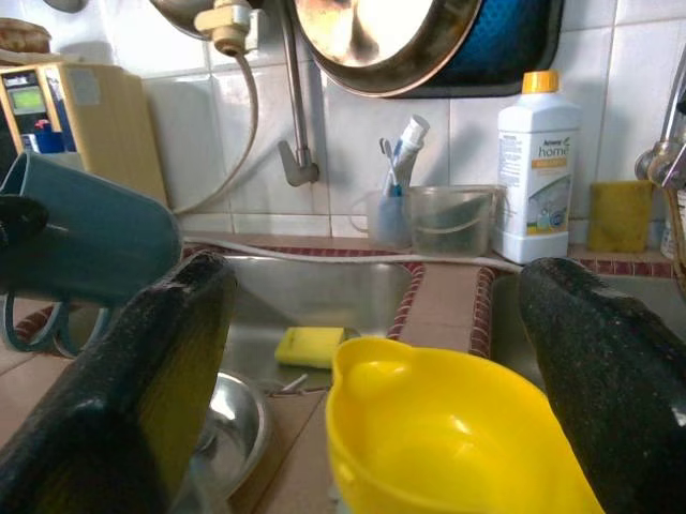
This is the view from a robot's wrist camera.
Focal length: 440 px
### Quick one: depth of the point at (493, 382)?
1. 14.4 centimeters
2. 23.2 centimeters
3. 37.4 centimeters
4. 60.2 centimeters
2.

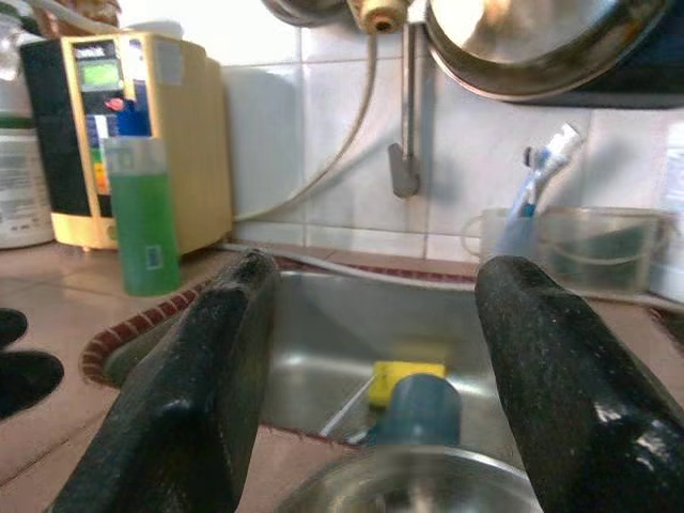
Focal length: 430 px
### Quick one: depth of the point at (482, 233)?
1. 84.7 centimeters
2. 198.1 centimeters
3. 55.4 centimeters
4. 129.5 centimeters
3.

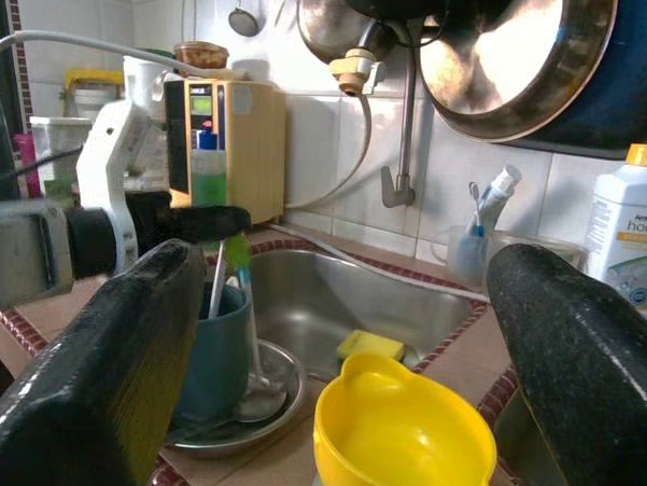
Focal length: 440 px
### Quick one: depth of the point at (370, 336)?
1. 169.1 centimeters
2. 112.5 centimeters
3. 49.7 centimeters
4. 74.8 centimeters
4.

